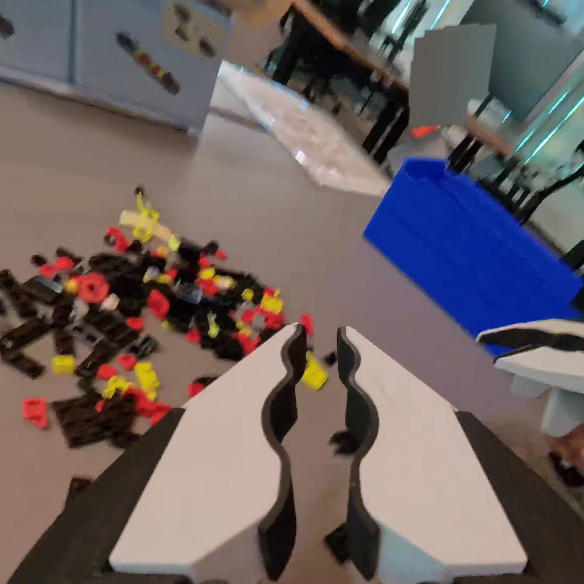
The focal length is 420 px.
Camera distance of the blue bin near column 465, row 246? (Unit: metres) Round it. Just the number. 0.48
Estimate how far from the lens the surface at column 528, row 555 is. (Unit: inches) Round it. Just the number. 2
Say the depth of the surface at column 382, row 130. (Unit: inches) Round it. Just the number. 128
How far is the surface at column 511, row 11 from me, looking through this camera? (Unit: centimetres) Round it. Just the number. 535
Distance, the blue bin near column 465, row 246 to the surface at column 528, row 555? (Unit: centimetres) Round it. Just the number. 46
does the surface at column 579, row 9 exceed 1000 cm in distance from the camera No
